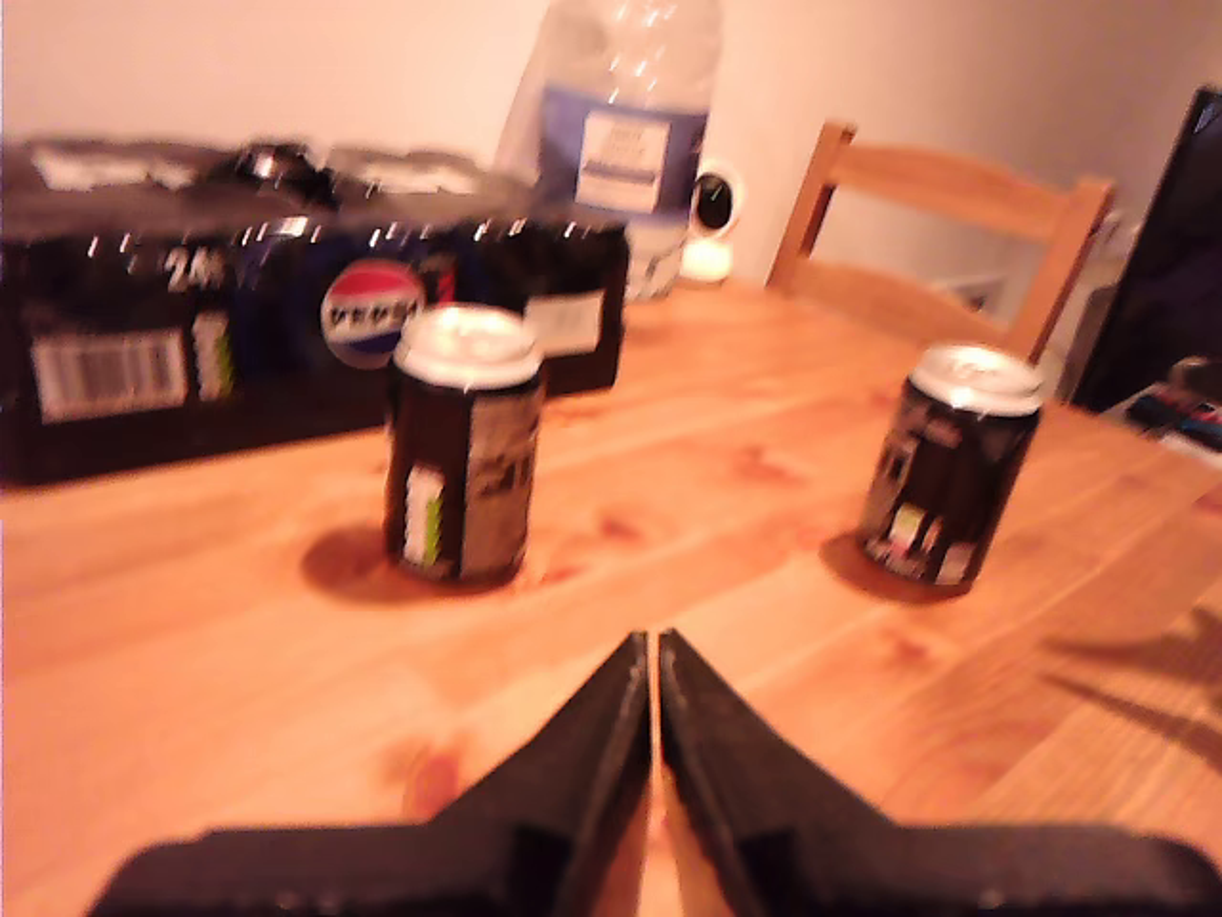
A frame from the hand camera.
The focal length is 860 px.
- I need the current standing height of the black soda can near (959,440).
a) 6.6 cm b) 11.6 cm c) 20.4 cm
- b
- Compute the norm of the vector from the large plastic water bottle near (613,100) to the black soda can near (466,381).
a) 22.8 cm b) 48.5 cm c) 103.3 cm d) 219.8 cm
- b
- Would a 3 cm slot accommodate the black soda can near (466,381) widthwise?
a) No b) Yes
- a
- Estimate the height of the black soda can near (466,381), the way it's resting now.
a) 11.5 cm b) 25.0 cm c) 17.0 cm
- a
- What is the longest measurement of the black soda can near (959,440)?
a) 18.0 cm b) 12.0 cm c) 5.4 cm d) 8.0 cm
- b
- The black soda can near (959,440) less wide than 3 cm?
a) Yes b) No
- b
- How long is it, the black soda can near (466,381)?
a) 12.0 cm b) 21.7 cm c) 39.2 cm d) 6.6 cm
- a
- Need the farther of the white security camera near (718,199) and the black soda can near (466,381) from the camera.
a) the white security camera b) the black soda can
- a
